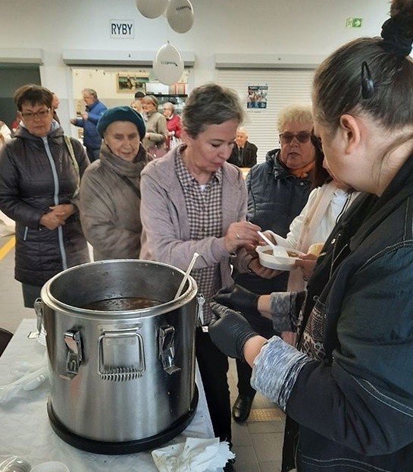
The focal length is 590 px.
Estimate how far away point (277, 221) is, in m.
2.868
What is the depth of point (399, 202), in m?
1.277
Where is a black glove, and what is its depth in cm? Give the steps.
Location: (229, 331)
Opposite edges: (213, 301), (243, 360)
Size in the image = sqrt((243 - 213)^2 + (360 - 301)^2) = 66 px
True size: about 17.5 cm
Depth = focal length * true size / size in the image = 590 * 17.5 / 66 = 156.4 cm
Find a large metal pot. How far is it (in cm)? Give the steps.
Location: (120, 355)
Opposite edges: (117, 259), (123, 452)
Size in the image = sqrt((123 - 117)^2 + (452 - 259)^2) = 193 px
True size: about 48.2 cm
Depth = focal length * true size / size in the image = 590 * 48.2 / 193 = 147.3 cm
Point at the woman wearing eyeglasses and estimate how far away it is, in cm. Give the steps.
Location: (276, 211)
Opposite edges: (237, 420), (298, 104)
Size in the image = sqrt((298 - 237)^2 + (420 - 104)^2) = 322 px
True size: about 154.6 cm
Depth = focal length * true size / size in the image = 590 * 154.6 / 322 = 283.3 cm
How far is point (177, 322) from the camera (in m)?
1.481
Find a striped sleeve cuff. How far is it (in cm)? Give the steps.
Location: (277, 370)
Opposite edges: (270, 399), (284, 341)
Size in the image = sqrt((284 - 270)^2 + (399 - 341)^2) = 60 px
True size: about 13.6 cm
Depth = focal length * true size / size in the image = 590 * 13.6 / 60 = 133.7 cm
